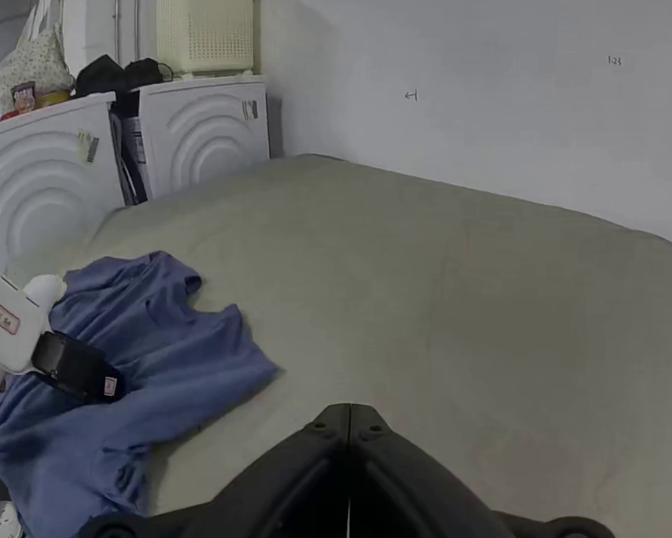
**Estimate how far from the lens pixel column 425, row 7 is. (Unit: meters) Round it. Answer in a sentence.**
Along the camera's viewing axis, pixel column 425, row 7 is 0.83 meters out.

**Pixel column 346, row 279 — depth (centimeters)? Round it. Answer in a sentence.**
The z-distance from the camera to pixel column 346, row 279 is 46 centimeters.

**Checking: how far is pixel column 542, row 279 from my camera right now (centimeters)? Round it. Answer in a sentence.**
Seen from the camera, pixel column 542, row 279 lies at a depth of 45 centimeters.

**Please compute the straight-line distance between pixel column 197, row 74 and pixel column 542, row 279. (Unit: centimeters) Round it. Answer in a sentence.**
The straight-line distance between pixel column 197, row 74 and pixel column 542, row 279 is 134 centimeters.

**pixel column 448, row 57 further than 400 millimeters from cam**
Yes

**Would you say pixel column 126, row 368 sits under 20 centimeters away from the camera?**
No

